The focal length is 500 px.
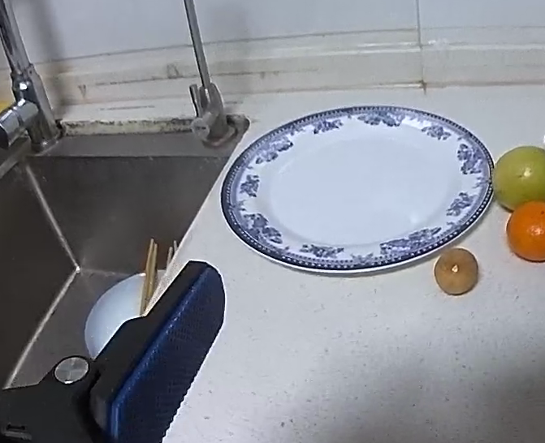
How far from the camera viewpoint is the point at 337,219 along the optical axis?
37.2 cm

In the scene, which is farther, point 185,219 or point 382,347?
point 185,219

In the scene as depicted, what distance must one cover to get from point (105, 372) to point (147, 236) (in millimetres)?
556

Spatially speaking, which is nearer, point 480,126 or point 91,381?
point 91,381

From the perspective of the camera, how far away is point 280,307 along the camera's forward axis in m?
0.320

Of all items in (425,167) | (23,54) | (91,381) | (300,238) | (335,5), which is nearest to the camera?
(91,381)

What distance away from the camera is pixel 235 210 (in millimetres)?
389

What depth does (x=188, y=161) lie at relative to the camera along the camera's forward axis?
530 millimetres

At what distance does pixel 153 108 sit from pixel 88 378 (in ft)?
1.859

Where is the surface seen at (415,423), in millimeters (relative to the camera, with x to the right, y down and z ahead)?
(66, 107, 236)

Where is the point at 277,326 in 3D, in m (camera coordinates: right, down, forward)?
(0.001, 0.065, 0.308)

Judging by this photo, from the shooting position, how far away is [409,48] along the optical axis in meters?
0.502

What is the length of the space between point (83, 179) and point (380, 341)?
45.6 centimetres

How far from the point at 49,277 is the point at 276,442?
20.93 inches

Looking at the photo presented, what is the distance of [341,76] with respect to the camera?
0.542 metres

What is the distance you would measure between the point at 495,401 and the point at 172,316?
20.3 cm

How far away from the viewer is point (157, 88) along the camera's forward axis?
622 mm

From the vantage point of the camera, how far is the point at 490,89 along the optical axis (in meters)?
0.486

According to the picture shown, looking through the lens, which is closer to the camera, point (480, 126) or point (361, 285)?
point (361, 285)

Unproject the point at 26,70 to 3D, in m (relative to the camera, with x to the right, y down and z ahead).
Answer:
(-0.330, -0.171, 0.570)

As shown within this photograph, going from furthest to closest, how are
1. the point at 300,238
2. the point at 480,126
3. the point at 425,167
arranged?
the point at 480,126 > the point at 425,167 > the point at 300,238

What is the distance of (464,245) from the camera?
32.3 cm

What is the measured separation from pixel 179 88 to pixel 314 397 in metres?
0.457
